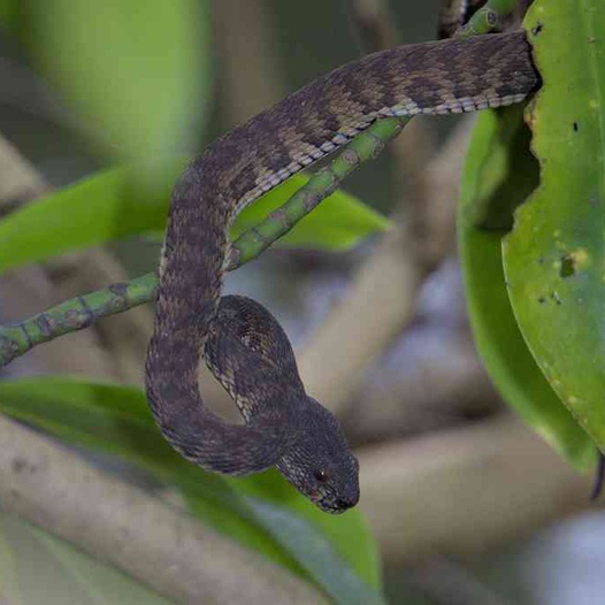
Pixel (589, 385) appears at a camera distance of 40.3 cm.
In this image, the depth of the green leaf @ (485, 278) is roughly 50.4 cm.
Pixel (139, 106) has a depth from the camera of 30.1 cm.
The picture puts pixel (192, 280) at a depth of 42.7 cm.
The segment joining the green leaf @ (485, 278) and pixel (139, 106) has a length of 21.7 cm.
The distance between the lens and pixel (319, 434) is 48.4 cm.
The 3D distance between pixel (319, 434) and pixel (589, 385) comes to 10.4 cm.
